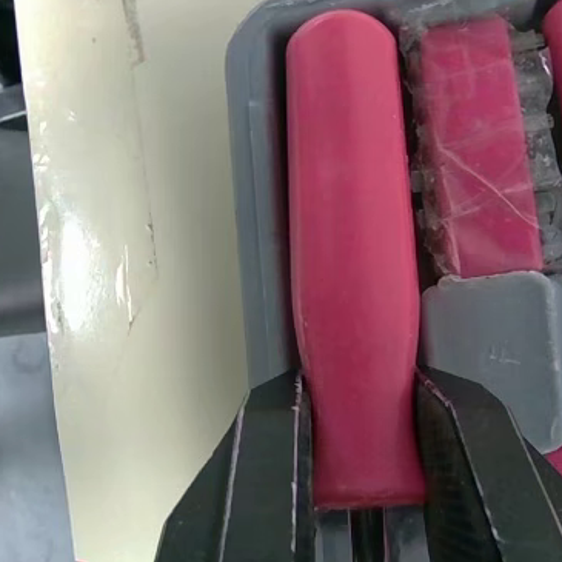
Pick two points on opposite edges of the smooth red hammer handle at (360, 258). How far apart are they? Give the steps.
True span ≈ 2.0 cm
Opposite edges: (291, 261), (415, 257)
Span in pixels = √((415 − 291)² + (261 − 257)²) = 124 px
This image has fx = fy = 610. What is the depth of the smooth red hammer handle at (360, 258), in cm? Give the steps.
Distance = focal length × true span ÷ span in pixels = 610 × 2.0 ÷ 124 = 9.8 cm
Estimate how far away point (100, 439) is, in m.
0.136
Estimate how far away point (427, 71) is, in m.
0.105
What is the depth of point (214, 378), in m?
0.129
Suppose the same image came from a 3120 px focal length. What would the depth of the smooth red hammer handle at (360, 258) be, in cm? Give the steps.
Distance = focal length × true span ÷ span in pixels = 3120 × 2.0 ÷ 124 = 50.3 cm
